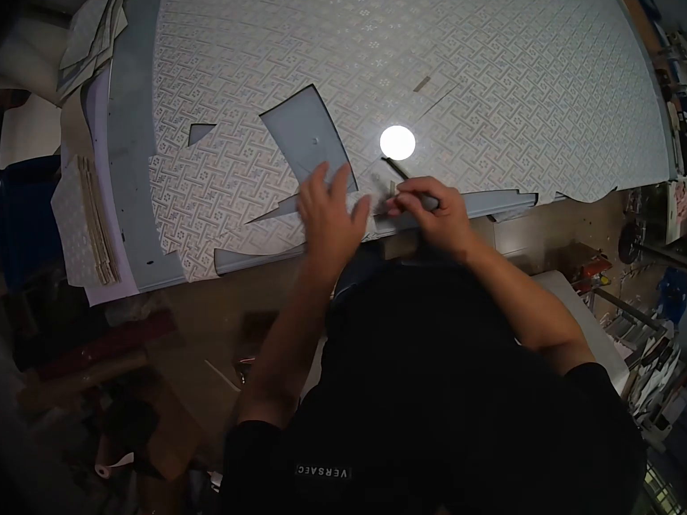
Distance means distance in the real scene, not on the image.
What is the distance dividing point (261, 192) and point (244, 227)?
0.076 metres

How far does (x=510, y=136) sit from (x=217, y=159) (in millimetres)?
567

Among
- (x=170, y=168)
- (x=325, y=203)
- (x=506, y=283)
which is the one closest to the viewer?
(x=506, y=283)

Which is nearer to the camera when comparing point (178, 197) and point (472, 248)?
point (472, 248)

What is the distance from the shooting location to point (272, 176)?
1.520 feet

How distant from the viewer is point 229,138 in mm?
445

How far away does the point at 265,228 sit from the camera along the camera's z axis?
1.605ft

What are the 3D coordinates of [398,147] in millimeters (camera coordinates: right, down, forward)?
(340, -695, 1609)

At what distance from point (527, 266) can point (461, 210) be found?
133.0 cm

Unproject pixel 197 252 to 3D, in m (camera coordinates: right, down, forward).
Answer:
(-0.301, -0.009, 0.504)

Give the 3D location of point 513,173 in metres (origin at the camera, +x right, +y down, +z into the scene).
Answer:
(0.331, -0.165, 0.443)

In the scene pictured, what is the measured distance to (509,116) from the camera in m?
0.413

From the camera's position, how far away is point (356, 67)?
408mm

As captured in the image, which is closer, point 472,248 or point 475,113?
point 472,248

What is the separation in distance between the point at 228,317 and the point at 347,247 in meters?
1.411

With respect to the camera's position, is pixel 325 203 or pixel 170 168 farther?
pixel 170 168

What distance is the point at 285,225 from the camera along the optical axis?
19.12 inches

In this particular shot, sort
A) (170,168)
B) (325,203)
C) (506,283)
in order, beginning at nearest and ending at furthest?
(506,283)
(325,203)
(170,168)

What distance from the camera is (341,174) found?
40.0 cm

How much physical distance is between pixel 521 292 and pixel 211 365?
174.9 cm

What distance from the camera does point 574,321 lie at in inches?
11.25

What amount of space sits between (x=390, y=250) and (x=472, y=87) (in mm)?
953

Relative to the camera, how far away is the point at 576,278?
3.693 feet
